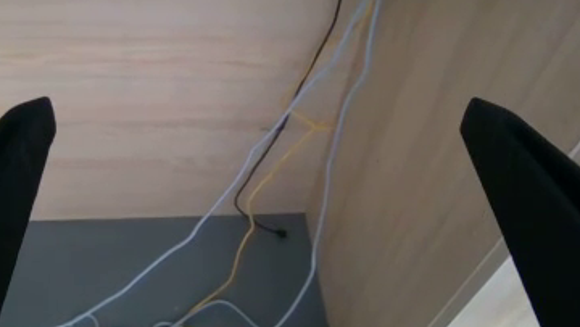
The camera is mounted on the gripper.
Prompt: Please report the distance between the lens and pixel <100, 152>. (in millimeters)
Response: Roughly 1042 mm from the viewpoint.

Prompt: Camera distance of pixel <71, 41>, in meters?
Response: 0.84 m.

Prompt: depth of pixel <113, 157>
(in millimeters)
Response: Its depth is about 1060 mm.

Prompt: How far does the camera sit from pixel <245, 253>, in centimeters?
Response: It's about 120 cm away.

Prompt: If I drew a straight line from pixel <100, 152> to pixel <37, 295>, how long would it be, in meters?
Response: Around 0.33 m.

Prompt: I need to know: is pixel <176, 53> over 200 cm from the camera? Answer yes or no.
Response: no

